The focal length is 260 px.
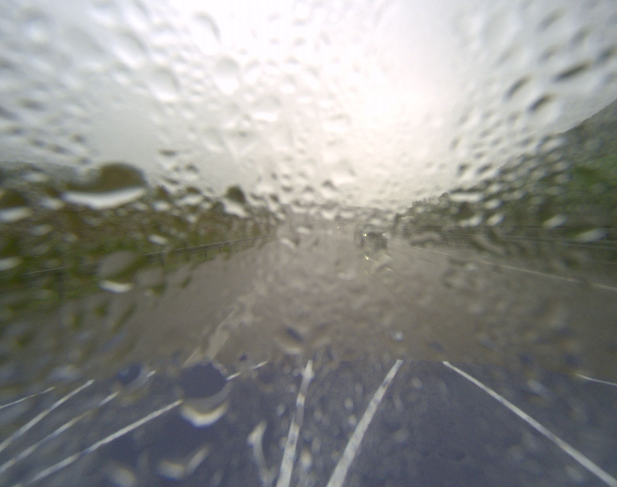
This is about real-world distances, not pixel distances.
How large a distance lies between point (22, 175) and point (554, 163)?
67125mm

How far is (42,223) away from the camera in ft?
39.5

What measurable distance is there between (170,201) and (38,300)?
30.9 m

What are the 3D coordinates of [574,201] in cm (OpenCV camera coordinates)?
(3381, -534, 3282)

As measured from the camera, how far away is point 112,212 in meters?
18.0

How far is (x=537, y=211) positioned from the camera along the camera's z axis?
1625 inches

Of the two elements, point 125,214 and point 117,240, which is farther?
point 125,214

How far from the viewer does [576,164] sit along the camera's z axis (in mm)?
41513

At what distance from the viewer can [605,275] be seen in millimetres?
9030

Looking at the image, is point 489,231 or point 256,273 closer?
point 256,273

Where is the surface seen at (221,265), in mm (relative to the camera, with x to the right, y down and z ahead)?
(-3958, 978, 12052)

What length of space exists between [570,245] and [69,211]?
24.1m

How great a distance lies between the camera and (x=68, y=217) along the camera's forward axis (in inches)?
560

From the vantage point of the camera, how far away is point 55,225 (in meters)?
12.6

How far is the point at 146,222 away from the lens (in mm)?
19127

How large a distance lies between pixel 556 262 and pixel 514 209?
44150 mm

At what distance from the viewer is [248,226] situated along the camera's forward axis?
42524 millimetres

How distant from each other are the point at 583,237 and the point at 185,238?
2358cm

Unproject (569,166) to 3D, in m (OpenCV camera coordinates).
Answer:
(42.41, -12.57, 41.64)

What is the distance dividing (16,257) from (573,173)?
211 feet

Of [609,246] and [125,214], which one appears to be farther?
[125,214]

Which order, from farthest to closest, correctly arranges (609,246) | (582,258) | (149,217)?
(149,217) → (582,258) → (609,246)

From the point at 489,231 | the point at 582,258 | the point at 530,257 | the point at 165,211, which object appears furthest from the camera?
the point at 165,211
